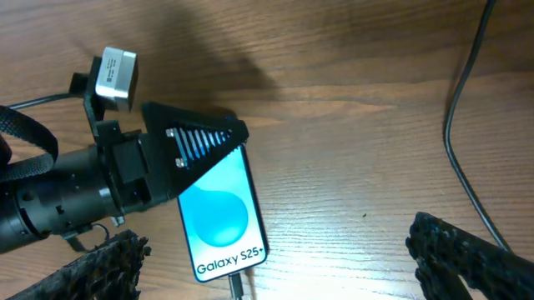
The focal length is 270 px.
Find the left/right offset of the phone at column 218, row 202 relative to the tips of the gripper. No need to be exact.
0.05 meters to the left

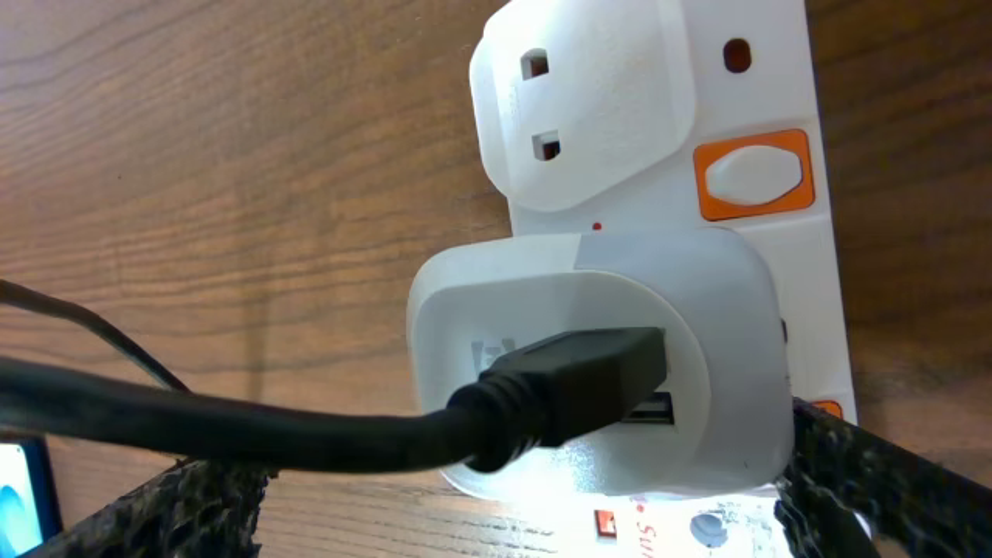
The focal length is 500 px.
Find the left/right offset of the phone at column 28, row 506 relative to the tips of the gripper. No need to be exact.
0.27 meters to the left

